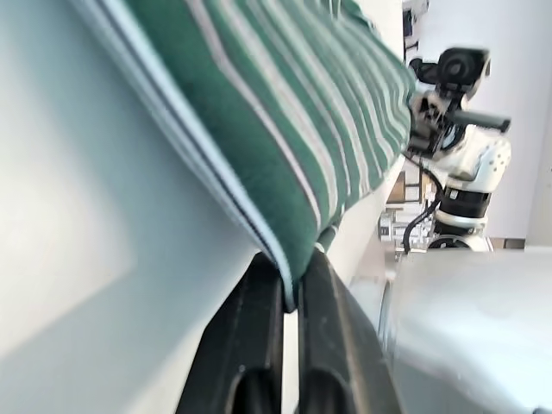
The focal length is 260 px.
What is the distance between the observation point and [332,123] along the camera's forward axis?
0.387 feet

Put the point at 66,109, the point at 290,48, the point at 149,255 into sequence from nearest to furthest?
the point at 66,109, the point at 149,255, the point at 290,48

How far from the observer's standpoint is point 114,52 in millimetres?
63

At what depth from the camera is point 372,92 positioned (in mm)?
159

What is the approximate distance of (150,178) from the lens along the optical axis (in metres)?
0.075

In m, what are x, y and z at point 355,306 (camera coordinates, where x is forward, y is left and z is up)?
(0.066, -0.018, -0.021)

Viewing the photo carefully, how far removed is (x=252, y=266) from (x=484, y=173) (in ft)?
1.282

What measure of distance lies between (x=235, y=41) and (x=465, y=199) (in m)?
0.402

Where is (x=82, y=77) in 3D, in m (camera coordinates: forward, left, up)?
(0.060, 0.046, 0.034)

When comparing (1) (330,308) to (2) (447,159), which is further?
(2) (447,159)

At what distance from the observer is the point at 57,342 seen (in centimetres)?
5.9

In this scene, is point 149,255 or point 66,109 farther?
point 149,255

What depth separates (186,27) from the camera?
0.068 meters

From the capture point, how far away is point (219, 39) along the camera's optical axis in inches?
2.95

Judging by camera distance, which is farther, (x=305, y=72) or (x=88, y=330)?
(x=305, y=72)

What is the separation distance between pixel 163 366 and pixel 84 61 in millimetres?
88

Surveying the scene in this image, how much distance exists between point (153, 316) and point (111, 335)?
0.012m

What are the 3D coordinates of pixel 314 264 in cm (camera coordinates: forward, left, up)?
(7.2, -0.9, -1.1)

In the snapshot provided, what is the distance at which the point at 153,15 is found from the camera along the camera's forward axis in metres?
0.062

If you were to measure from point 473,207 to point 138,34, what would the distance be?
0.436m

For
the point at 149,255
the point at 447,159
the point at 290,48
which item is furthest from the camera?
the point at 447,159

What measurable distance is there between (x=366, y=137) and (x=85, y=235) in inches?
5.56

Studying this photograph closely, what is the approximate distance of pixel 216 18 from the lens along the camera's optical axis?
0.244 ft
